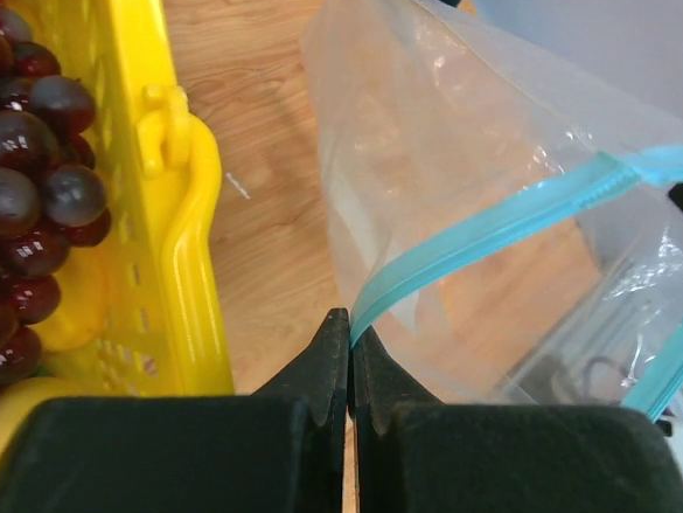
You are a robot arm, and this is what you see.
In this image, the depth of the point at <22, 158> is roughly 5.4in.
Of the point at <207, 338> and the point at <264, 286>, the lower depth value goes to the point at <207, 338>.
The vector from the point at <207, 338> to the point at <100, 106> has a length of 3.8in.
